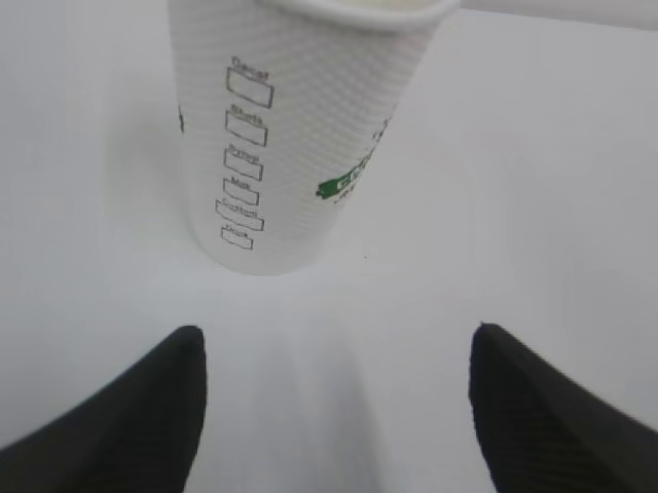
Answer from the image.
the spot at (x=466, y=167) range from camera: 26.2 centimeters
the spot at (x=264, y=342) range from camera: 17.1 centimeters
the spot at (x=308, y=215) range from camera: 16.1 centimeters
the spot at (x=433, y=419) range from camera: 16.7 centimeters
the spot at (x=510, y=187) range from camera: 25.9 centimeters
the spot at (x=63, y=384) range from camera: 14.7 centimeters
